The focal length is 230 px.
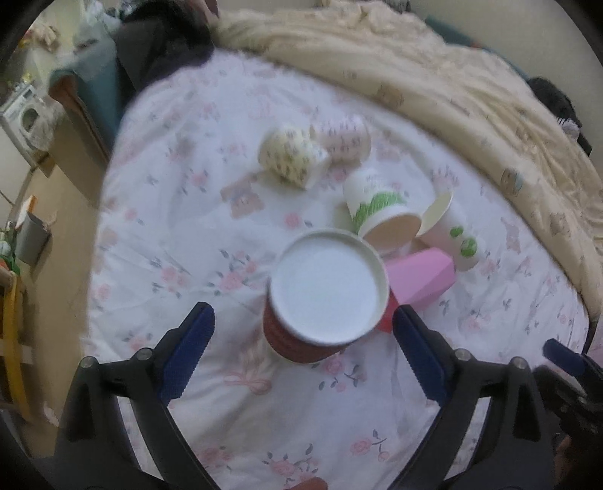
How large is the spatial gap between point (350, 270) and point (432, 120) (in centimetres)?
39.5

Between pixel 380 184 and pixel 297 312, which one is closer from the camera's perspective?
pixel 297 312

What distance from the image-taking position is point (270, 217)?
266 mm

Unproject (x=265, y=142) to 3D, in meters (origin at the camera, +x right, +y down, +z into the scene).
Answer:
(-0.044, -0.117, 0.252)

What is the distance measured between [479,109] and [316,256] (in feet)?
1.894

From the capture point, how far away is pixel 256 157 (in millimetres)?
307

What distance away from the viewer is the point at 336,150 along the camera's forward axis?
0.287m

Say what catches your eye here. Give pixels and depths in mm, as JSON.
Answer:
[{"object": "dark red ribbed paper cup", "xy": [302, 339], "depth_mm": 98}]

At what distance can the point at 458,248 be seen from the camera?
222 mm

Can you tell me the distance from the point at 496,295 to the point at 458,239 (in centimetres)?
12.3

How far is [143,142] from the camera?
29.3cm

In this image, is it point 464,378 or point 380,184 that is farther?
point 380,184

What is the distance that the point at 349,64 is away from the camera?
37.6cm

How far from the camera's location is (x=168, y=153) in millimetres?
296

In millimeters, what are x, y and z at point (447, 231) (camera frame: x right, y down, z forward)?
(157, -11, 219)

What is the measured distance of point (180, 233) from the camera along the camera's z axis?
24.4cm

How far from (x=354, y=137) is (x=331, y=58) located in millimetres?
286

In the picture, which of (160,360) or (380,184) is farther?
(380,184)
